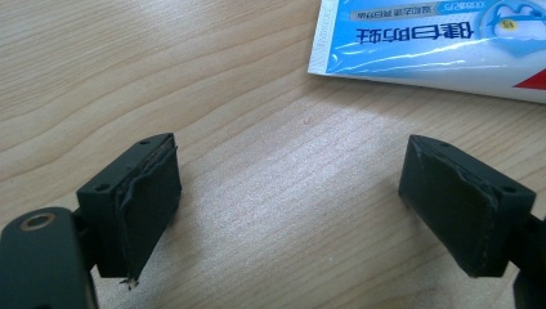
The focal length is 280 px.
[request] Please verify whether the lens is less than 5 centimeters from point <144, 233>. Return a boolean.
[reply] False
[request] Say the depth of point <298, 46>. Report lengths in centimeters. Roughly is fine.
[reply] About 13 centimeters.
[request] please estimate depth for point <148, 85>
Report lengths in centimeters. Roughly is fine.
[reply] About 12 centimeters.
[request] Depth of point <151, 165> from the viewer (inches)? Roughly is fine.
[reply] About 3 inches.
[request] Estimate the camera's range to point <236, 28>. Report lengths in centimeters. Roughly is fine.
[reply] About 14 centimeters.
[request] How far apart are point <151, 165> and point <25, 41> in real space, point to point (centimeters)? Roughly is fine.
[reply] About 12 centimeters.
